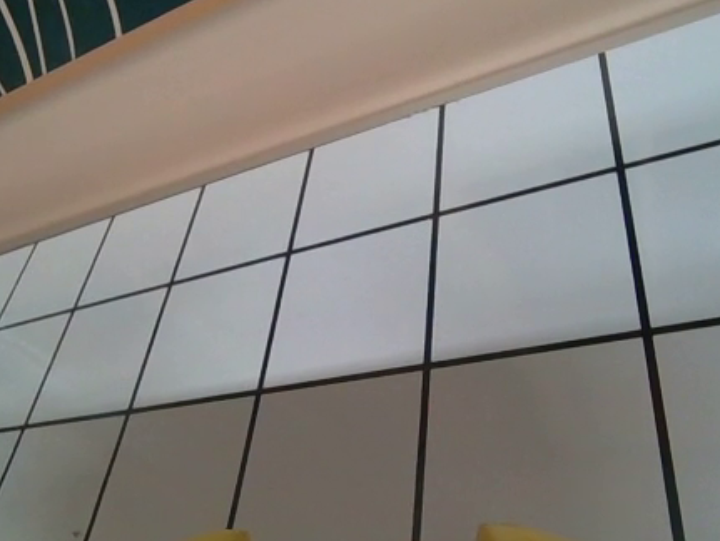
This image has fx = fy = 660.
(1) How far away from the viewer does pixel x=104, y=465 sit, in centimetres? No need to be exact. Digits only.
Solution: 38
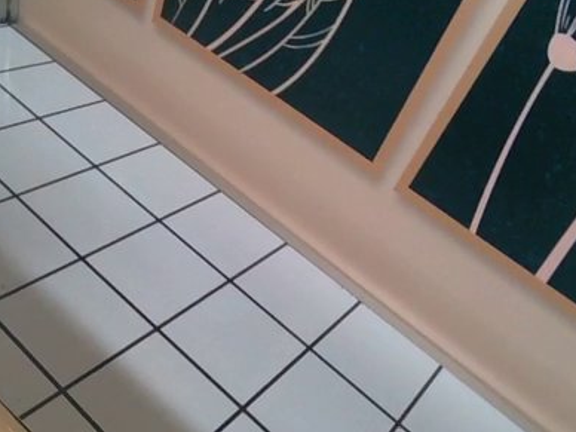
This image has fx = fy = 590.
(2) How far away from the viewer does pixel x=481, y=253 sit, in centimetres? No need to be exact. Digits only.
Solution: 57
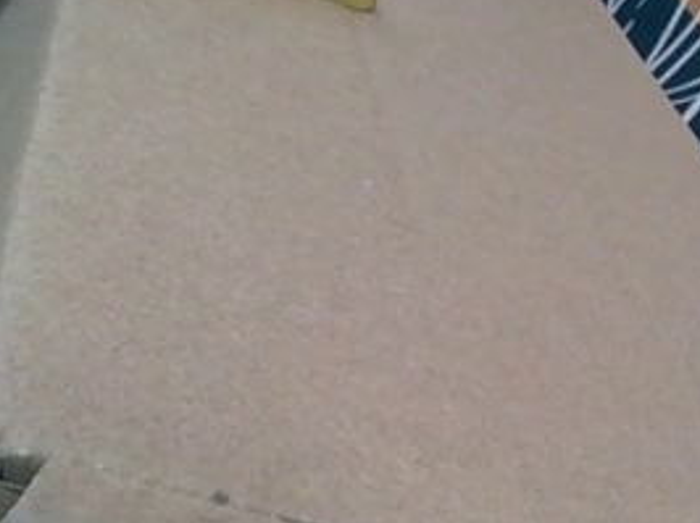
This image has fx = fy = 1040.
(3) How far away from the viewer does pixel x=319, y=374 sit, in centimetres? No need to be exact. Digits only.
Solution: 11
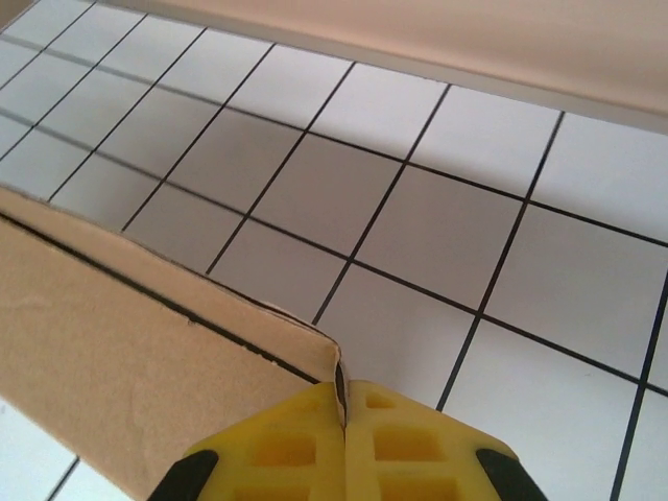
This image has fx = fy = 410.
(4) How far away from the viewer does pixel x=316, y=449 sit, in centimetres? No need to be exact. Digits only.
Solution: 6
